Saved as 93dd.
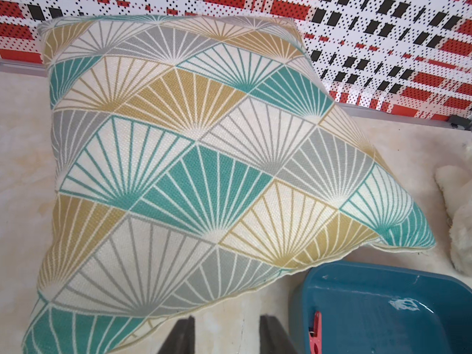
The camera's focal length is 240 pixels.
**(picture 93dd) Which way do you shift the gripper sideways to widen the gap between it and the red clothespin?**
left

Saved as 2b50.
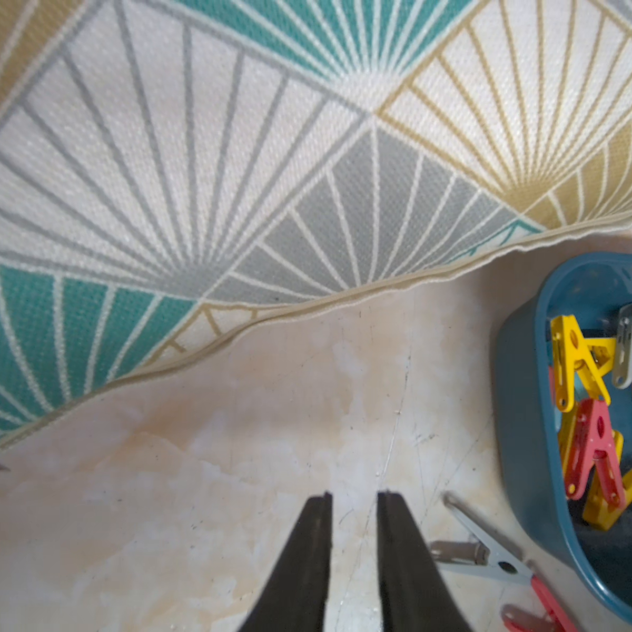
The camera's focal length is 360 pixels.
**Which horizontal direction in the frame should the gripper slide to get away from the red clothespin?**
left

